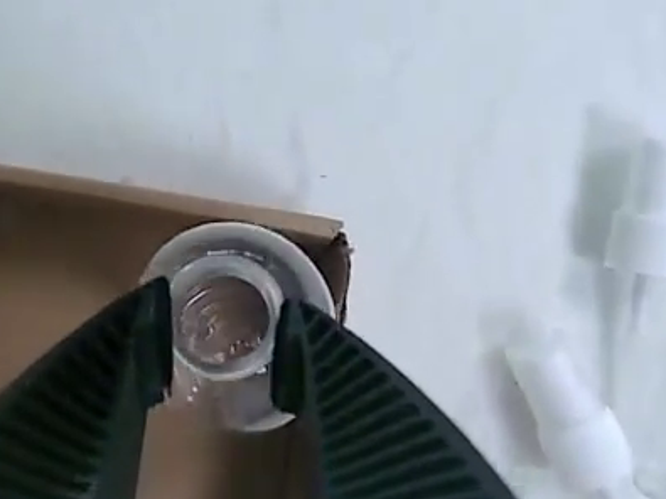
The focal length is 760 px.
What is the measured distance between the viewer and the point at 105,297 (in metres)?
0.23

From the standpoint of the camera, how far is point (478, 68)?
0.780ft

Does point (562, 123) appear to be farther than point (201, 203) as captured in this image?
Yes

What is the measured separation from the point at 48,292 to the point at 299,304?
123mm

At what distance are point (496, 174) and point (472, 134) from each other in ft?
0.05

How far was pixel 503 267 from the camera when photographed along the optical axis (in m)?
0.24

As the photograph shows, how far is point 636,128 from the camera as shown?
0.24 m

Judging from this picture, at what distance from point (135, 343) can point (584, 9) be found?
0.18m

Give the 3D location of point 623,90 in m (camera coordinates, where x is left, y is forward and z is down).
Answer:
(-0.088, 0.239, -0.049)

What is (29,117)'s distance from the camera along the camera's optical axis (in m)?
0.23

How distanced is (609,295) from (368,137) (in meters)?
0.09

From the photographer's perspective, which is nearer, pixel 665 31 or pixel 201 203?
pixel 201 203

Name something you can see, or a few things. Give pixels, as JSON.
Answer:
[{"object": "clear bottle", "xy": [226, 255]}]

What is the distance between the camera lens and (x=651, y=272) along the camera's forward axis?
0.24 m

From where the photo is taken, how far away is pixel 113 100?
0.23m

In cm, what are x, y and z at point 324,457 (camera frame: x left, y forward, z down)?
(0.1, 9.7, 2.6)

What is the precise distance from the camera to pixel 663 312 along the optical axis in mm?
239
